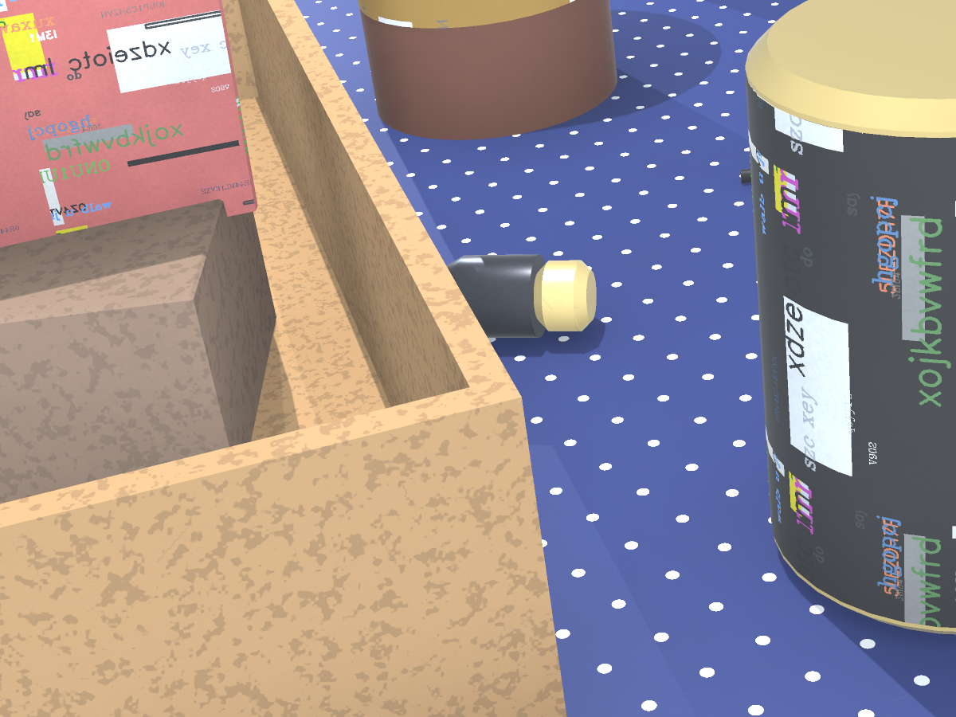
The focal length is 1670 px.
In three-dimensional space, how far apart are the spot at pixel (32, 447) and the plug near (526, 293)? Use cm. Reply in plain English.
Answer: approx 12.9 centimeters
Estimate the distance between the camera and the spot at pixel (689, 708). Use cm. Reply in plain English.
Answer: That's 31.3 centimeters.
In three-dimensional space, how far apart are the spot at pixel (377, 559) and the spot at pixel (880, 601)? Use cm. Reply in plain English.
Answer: Roughly 10.2 centimeters in a straight line.
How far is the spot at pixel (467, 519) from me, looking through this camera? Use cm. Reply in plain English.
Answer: The depth is 28.2 centimeters.
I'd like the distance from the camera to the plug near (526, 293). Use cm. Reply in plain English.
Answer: 43.0 centimeters or so.
